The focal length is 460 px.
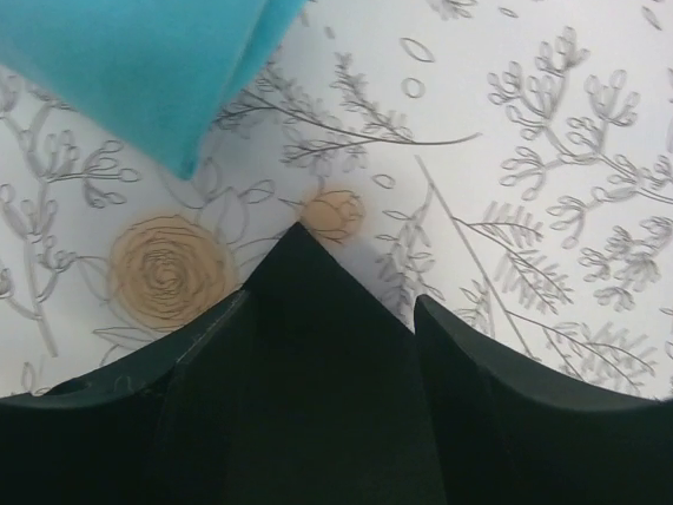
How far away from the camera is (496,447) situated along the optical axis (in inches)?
2.90

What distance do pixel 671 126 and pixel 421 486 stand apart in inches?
6.19

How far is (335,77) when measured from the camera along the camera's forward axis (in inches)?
5.60

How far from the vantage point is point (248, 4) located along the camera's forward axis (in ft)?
0.362

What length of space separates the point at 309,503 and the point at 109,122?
0.482ft

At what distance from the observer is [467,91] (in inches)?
5.81

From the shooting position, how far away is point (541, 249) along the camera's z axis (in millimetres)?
162

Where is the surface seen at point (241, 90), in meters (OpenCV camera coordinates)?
(-0.029, -0.049, 0.138)

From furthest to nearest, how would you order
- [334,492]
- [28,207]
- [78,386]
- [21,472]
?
[334,492]
[28,207]
[78,386]
[21,472]

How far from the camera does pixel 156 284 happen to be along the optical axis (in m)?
0.150

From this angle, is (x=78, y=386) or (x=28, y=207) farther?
(x=28, y=207)

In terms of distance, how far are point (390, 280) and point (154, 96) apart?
0.091m

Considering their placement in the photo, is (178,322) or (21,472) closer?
(21,472)

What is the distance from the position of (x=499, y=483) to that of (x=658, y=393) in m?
0.148

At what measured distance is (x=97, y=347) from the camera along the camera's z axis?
15.2 cm

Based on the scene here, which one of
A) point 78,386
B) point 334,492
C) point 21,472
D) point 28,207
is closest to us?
point 21,472

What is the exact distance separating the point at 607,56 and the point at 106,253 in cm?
17.5

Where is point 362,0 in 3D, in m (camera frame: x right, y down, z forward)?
(0.008, -0.076, 0.138)

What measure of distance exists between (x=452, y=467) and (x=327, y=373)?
2.60 inches

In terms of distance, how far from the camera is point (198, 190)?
0.145 m

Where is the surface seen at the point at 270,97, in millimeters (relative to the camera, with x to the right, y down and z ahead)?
(-20, -48, 141)

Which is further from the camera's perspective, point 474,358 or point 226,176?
point 226,176

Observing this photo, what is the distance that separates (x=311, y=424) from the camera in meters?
0.165
